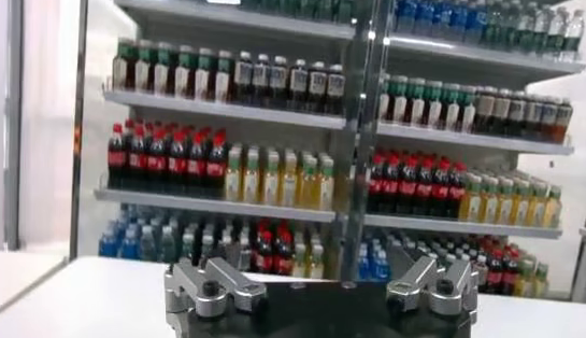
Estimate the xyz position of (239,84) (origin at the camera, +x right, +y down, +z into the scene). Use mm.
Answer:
(-199, -312, 1308)

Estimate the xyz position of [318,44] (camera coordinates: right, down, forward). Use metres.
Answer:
(0.106, -0.512, 1.454)

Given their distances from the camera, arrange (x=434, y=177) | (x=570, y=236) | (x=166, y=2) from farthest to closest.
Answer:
(x=570, y=236)
(x=434, y=177)
(x=166, y=2)

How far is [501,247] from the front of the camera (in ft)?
5.121

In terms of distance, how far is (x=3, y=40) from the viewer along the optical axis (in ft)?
5.541

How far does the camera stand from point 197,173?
1.304 m

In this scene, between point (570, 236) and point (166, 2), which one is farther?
point (570, 236)

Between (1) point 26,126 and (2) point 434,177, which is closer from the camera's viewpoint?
(2) point 434,177

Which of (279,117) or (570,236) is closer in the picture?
(279,117)

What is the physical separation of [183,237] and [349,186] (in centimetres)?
67.6

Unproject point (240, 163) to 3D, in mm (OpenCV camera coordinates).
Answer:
(-199, -23, 1345)

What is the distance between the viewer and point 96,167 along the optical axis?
1.420 meters

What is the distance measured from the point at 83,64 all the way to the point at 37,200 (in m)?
1.064

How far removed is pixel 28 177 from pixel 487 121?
2.184 m

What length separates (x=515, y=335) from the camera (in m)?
0.550

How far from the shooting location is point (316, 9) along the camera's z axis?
4.377 ft

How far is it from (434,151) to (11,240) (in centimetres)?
218.4

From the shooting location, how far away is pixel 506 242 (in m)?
1.745

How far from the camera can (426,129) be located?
136.9cm

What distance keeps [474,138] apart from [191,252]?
1178 millimetres

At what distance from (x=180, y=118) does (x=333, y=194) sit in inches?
28.86

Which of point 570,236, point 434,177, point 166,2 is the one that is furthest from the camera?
point 570,236

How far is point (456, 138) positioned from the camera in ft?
4.550
